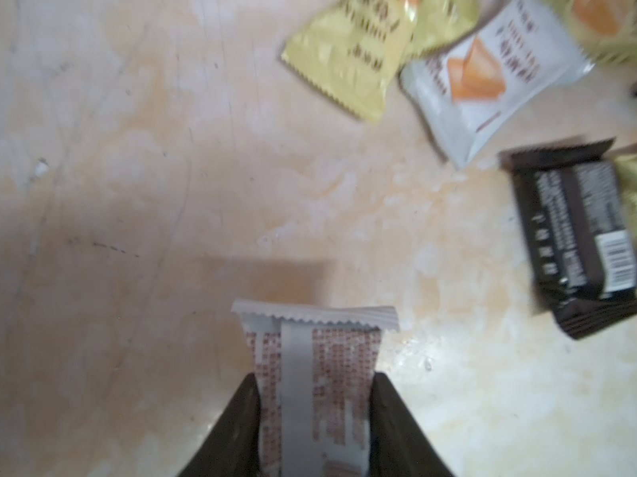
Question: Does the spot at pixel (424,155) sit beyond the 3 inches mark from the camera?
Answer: yes

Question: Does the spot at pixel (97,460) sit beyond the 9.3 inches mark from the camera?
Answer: no

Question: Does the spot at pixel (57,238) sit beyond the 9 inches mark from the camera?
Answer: no

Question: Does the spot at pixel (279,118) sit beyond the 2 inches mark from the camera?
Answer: yes

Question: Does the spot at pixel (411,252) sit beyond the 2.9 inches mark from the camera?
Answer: yes

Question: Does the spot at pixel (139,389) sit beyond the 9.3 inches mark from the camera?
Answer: no

